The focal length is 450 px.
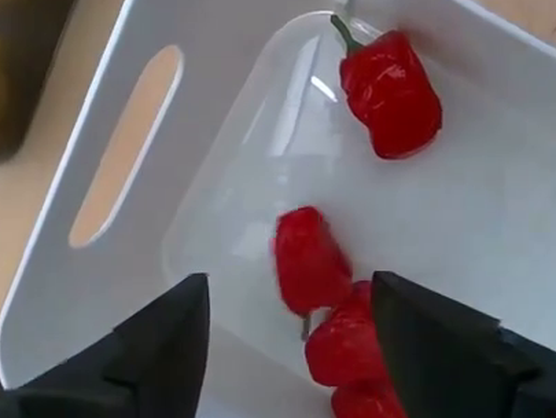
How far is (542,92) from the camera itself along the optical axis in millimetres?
148

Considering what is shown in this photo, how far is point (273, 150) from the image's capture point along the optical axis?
0.164 m

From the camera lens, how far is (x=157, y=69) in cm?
16.3

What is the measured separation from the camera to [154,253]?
0.567 feet

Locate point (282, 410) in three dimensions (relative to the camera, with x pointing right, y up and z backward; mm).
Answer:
(1, -74, -162)

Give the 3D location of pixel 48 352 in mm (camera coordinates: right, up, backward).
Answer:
(-64, -40, -117)

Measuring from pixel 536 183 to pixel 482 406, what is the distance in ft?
0.366

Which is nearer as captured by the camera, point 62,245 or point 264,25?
point 62,245

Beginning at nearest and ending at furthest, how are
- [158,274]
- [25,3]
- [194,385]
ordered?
[194,385]
[25,3]
[158,274]

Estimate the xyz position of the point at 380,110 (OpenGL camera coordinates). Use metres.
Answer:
(0.031, 0.030, -0.138)

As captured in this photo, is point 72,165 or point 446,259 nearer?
point 72,165

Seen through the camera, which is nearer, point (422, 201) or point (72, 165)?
point (72, 165)

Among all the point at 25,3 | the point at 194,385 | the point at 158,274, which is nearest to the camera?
the point at 194,385

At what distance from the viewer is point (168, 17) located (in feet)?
0.310

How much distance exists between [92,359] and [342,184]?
11.7cm

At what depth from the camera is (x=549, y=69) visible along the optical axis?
146mm

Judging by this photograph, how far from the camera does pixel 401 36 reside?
0.454ft

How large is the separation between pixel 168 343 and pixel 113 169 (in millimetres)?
119

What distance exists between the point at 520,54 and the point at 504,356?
0.115 m

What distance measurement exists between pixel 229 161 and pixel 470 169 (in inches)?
3.30

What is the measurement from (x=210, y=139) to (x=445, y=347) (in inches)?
4.55

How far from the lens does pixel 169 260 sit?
0.585ft

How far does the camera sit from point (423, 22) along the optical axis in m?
0.148
